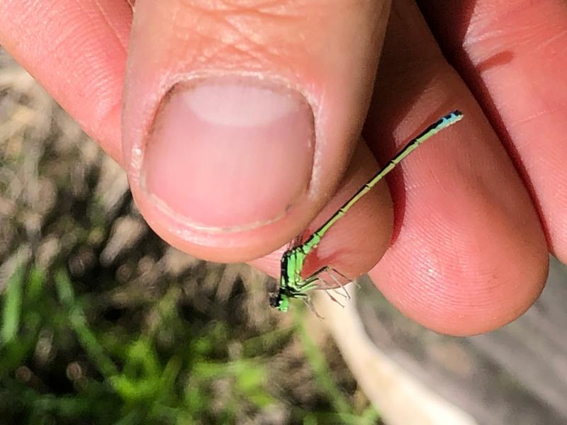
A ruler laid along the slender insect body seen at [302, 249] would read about 2.4 cm.
